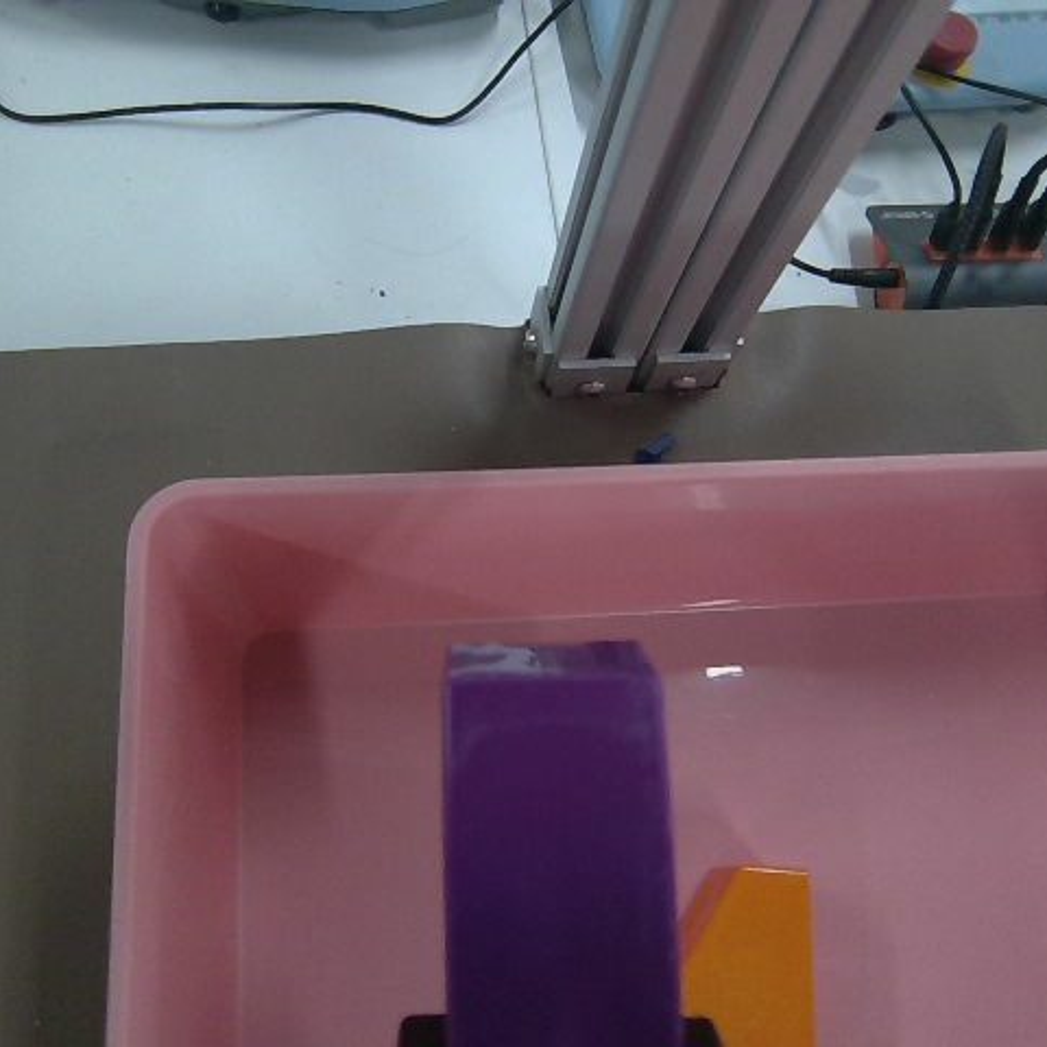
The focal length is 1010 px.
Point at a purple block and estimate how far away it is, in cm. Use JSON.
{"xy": [557, 808], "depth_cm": 13.1}
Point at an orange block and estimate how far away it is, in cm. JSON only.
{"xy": [744, 928], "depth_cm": 27.1}
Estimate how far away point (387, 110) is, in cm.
52.6
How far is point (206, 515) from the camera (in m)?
0.237
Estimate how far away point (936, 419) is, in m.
0.370
